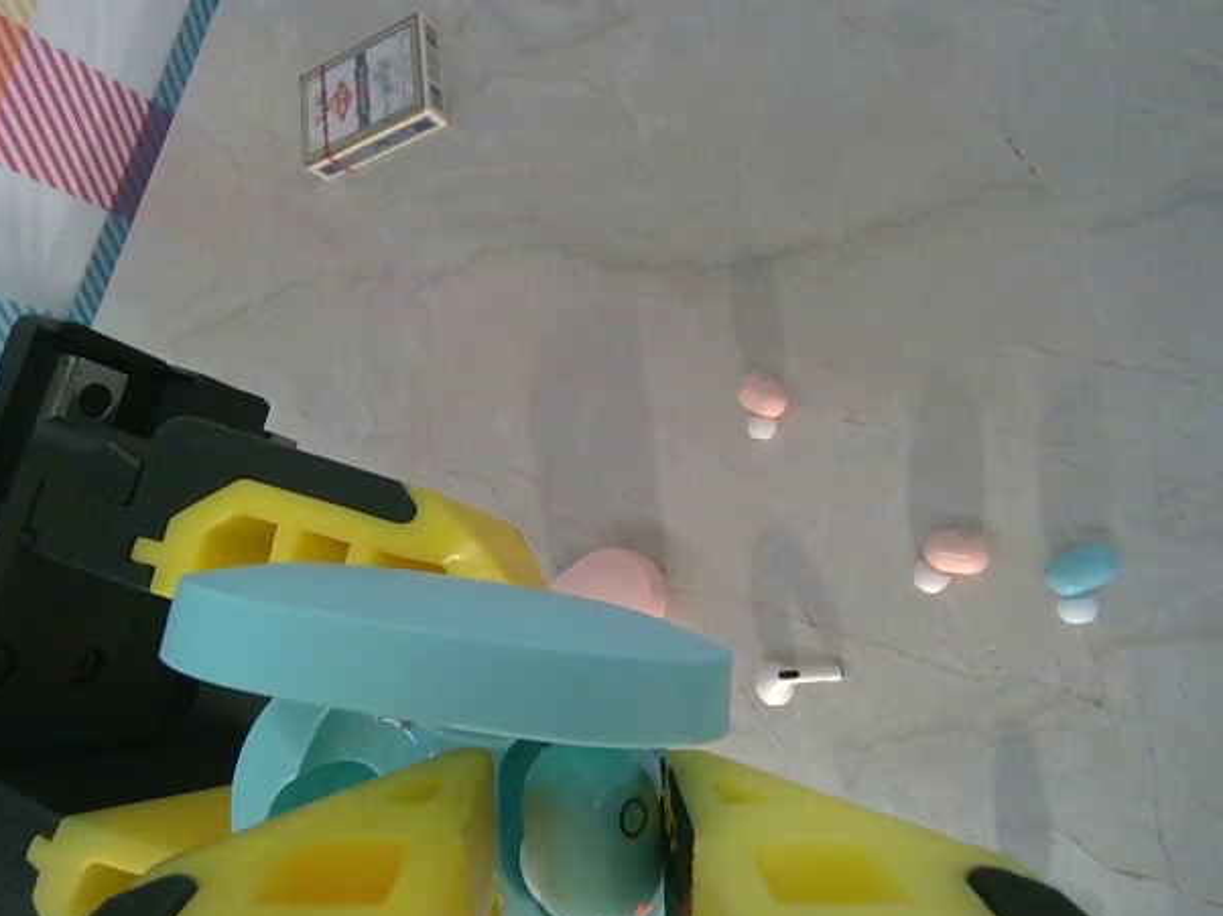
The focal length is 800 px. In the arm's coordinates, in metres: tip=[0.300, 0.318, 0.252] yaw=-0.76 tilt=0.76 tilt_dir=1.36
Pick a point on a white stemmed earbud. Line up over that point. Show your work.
White stemmed earbud: at (779, 679)
Spot straight below the gripper: (576, 791)
Offset right in the image ≈ -0.027 m (measured in the arm's xy plane; from this camera angle, the point appears right of the landing spot)
Offset up in the image ≈ -0.001 m
Image right, in the arm's axes = (cos(yaw), sin(yaw)) = (cos(-0.76), sin(-0.76)) = (0.725, -0.689)
Image up, in the arm's axes = (-sin(yaw), cos(yaw)) = (0.689, 0.725)
Move = offset right × image right + offset up × image up = -0.027 × (0.725, -0.689) + (-0.001) × (0.689, 0.725) = (-0.020, 0.018) m
Goal = tip + move = (0.300, 0.318) + (-0.020, 0.018) = (0.280, 0.336) m
Length of the move = √((-0.020)² + 0.018²) = 0.027 m
Lined up before the move (within 0.02 m)? 0.027 ≥ 0.02, so no
